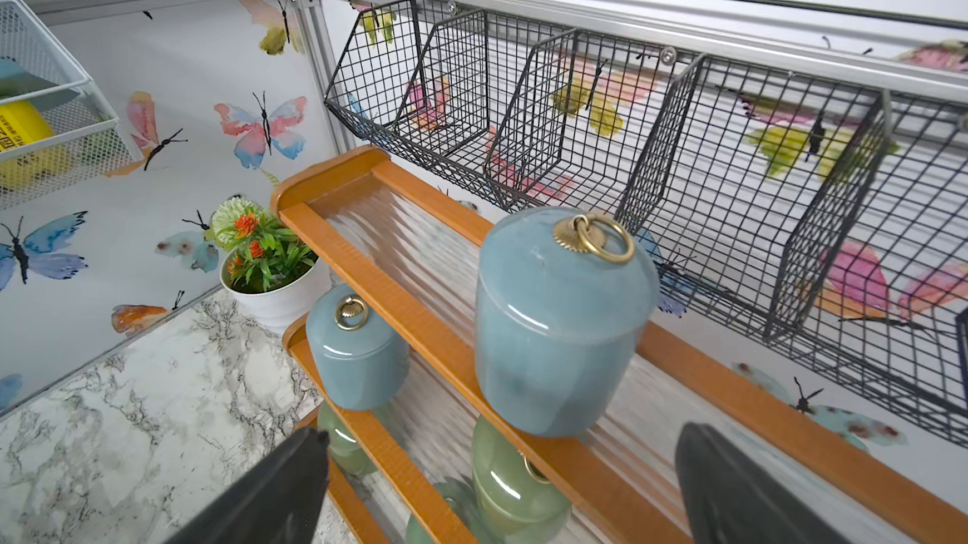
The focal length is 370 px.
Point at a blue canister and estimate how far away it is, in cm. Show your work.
Location: (359, 349)
Endpoints: (310, 312), (393, 395)
Apparent span = sqrt((393 - 310)^2 + (395 - 312)^2) = 117 px
Real span ≈ 9.1 cm
Depth = focal length * real span / apparent span = 370 * 9.1 / 117 = 28.8 cm
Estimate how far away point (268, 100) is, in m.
0.630
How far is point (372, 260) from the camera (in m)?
0.267
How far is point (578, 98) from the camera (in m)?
0.399
